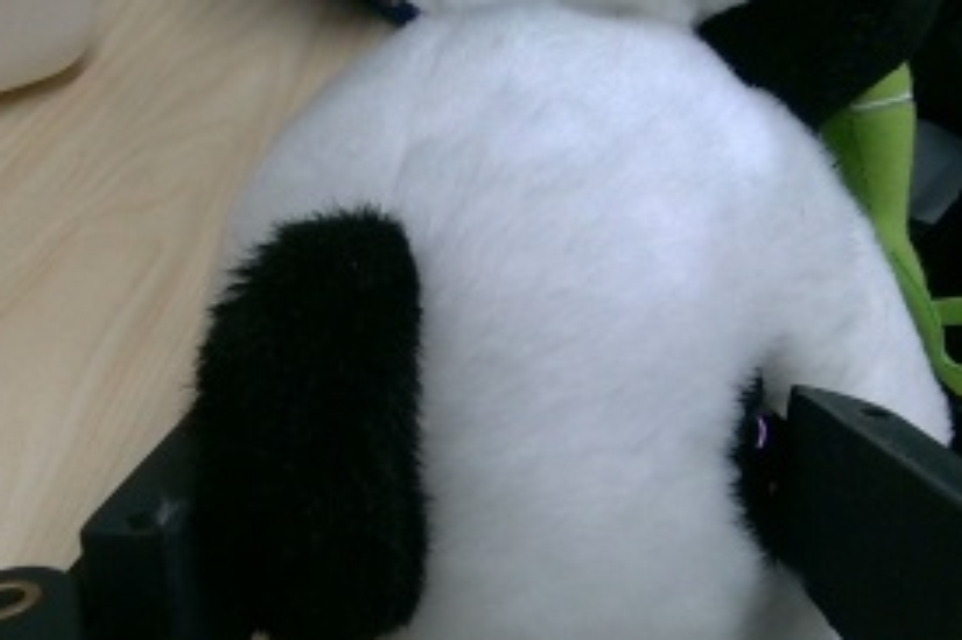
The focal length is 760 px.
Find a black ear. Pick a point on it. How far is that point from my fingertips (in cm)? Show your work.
Where the fingertips would meet: at (534, 428), depth ≈ 11.2 cm
Black ear: at (309, 358), depth ≈ 7.5 cm
Forward = object depth − fingertip depth = 7.5 − 11.2 = -3.7 cm
Right of the fingertips ≈ -2.6 cm
Down from the fingertips ≈ -0.9 cm
Total distance = √(forward² + right² + down²) = √((-3.7)² + (-2.6)² + (-0.9)²) = 4.6 cm
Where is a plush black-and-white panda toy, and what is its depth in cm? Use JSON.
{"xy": [554, 253], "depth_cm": 9.7}
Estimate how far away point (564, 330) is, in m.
0.081
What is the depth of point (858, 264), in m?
0.098
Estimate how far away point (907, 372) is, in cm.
9.9
